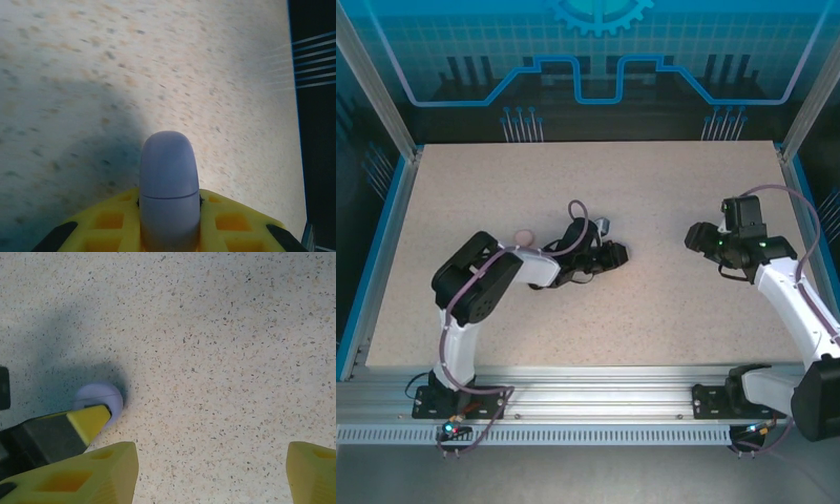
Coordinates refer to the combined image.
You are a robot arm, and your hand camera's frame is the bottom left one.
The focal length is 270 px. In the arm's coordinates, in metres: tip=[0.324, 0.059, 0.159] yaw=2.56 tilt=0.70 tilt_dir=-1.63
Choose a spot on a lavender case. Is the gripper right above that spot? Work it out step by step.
Lavender case: pixel (101, 393)
Going straight down, the gripper lands at: (277, 416)
Offset right in the image ≈ -0.174 m
Offset up in the image ≈ 0.023 m
Image right, in the arm's axes = (cos(yaw), sin(yaw)) = (cos(2.56), sin(2.56)) = (-0.836, 0.549)
Image up, in the arm's axes = (-sin(yaw), cos(yaw)) = (-0.549, -0.836)
Move = offset right * image right + offset up * image up = -0.174 * (-0.836, 0.549) + 0.023 * (-0.549, -0.836) = (0.133, -0.115) m
Goal = tip + move = (0.324, 0.059) + (0.133, -0.115) = (0.457, -0.056) m
Length of the move = sqrt(0.133^2 + (-0.115)^2) = 0.176 m
Lined up (within 0.02 m)? 0.176 >= 0.02, so no
